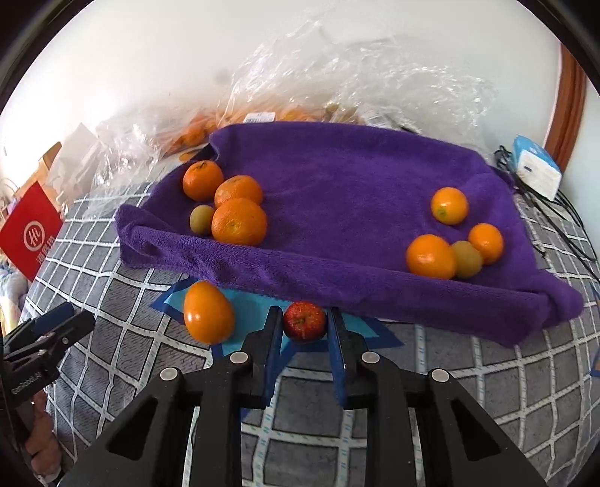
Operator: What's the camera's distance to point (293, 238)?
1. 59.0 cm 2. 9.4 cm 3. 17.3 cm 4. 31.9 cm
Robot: 3
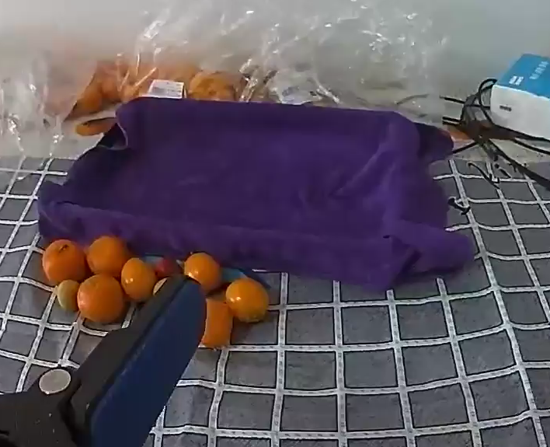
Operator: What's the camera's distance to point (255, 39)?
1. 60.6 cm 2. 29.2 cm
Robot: 1
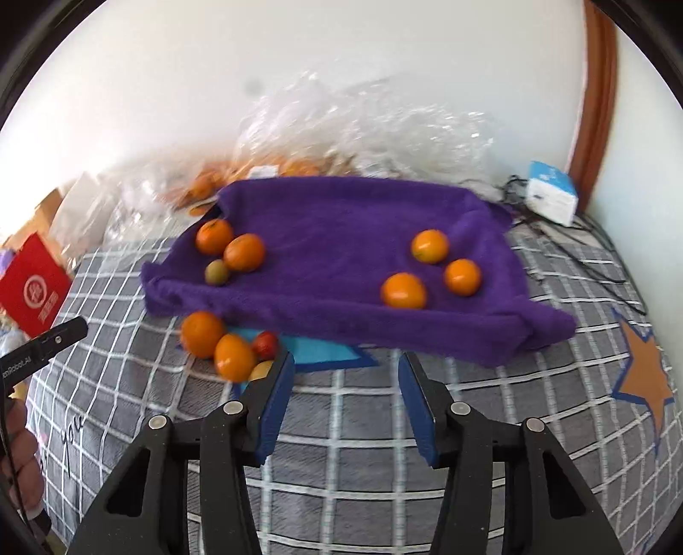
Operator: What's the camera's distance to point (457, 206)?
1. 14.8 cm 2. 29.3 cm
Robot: 2
